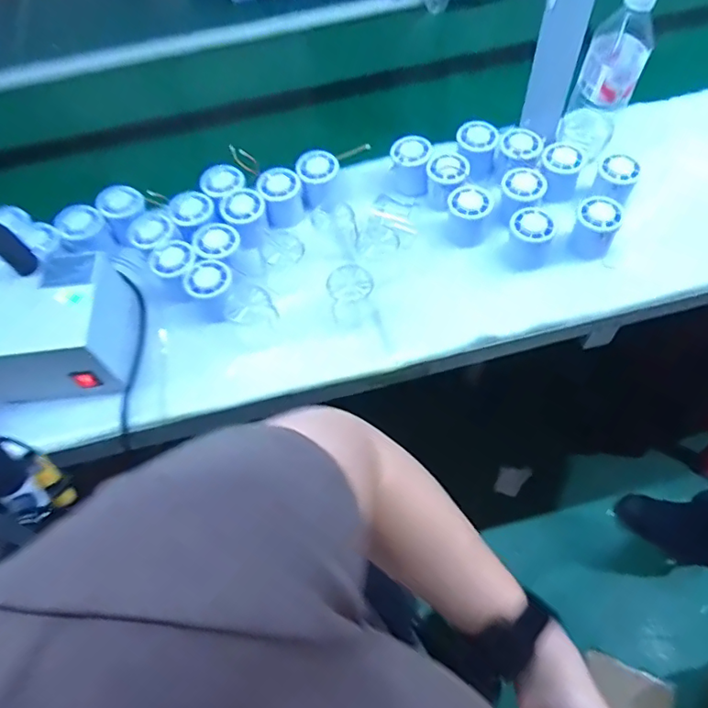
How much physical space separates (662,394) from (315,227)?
3.312 feet

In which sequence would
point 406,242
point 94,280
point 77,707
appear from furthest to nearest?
point 406,242 → point 94,280 → point 77,707

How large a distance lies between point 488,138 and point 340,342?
14.76 inches

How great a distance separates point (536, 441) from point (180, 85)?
114.8 centimetres

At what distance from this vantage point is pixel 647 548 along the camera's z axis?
47.06 inches

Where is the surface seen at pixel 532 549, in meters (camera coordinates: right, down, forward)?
(0.433, 0.475, 1.270)

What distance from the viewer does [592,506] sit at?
4.160 ft

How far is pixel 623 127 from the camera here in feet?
2.988

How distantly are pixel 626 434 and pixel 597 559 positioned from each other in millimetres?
316

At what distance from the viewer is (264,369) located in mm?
837

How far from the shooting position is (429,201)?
738 millimetres

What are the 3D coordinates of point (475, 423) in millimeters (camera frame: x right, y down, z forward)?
(290, 166, 1262)

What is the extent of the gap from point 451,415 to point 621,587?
0.548 meters

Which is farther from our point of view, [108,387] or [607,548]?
[607,548]

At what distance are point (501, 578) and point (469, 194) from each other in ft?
1.642

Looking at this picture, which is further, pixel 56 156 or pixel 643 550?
pixel 643 550

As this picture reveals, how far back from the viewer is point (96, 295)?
59.1 cm

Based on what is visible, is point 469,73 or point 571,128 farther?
point 469,73

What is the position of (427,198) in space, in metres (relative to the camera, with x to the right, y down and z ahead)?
(0.103, -0.213, 0.746)

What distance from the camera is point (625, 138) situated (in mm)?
916

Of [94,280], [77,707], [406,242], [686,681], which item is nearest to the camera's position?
[77,707]

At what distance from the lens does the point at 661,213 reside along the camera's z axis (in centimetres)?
95.9

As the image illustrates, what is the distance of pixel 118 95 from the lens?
3.739 ft
